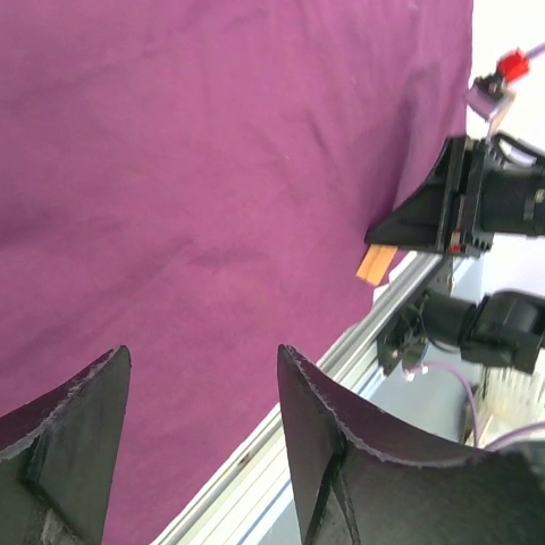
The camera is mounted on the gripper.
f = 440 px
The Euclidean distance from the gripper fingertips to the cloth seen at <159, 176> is 5.3in.
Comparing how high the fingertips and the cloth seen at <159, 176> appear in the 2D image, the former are lower.
